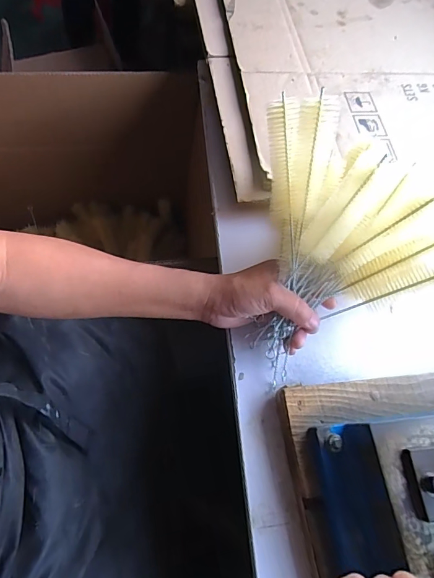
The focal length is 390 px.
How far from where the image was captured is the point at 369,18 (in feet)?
2.328

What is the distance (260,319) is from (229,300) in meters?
0.064

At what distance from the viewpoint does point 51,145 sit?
0.850m

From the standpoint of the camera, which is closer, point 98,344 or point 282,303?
point 282,303

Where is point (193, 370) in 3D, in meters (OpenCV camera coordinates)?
(-0.042, 0.130, 0.682)

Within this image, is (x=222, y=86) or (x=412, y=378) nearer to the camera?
(x=412, y=378)

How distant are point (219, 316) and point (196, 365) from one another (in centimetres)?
26.0

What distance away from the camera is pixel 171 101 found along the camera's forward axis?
30.27 inches

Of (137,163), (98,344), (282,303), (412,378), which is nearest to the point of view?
(282,303)

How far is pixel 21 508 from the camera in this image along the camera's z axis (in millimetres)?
411

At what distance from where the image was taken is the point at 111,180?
0.968m

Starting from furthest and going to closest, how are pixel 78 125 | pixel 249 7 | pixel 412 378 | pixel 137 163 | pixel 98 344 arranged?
pixel 137 163 > pixel 78 125 > pixel 249 7 > pixel 98 344 > pixel 412 378

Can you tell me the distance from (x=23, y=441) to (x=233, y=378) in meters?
0.237

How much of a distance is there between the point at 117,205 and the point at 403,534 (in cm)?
92.1

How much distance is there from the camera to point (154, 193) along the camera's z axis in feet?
3.335

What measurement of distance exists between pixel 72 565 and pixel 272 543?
0.216 m

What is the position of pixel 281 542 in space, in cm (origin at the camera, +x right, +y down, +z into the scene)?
(5.9, 23.7, 42.6)

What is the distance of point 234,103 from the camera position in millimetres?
580

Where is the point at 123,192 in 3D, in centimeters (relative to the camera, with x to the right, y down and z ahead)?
(-25.1, -26.2, 101.1)

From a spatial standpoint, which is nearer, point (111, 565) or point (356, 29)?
point (111, 565)

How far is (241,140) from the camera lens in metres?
0.554

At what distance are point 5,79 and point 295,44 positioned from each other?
548 millimetres

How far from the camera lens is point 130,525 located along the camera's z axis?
0.523 metres
